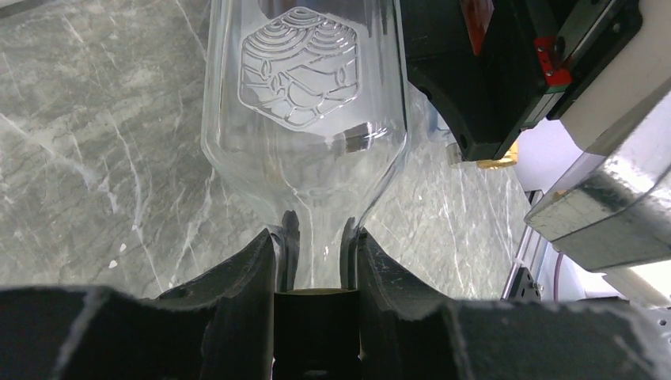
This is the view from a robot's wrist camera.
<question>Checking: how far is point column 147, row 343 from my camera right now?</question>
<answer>4.5 cm</answer>
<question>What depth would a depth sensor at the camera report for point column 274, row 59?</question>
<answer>13.1 cm</answer>
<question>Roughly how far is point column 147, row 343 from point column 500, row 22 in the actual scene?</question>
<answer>16.1 cm</answer>
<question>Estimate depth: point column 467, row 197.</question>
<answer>47.2 cm</answer>
